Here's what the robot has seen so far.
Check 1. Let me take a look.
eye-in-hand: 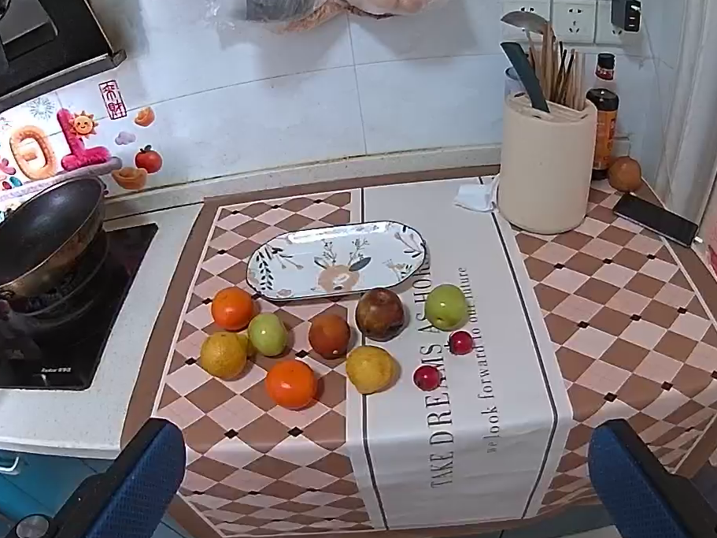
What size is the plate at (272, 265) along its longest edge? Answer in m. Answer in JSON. {"answer_m": 0.284}
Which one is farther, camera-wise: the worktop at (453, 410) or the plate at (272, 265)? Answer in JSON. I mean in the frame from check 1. {"answer": "plate"}
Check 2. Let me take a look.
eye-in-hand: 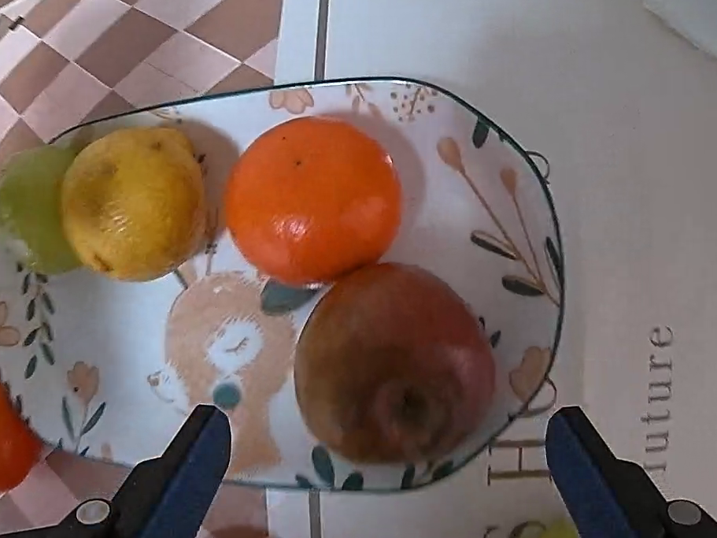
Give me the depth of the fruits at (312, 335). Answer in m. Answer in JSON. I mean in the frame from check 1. {"answer_m": 0.618}
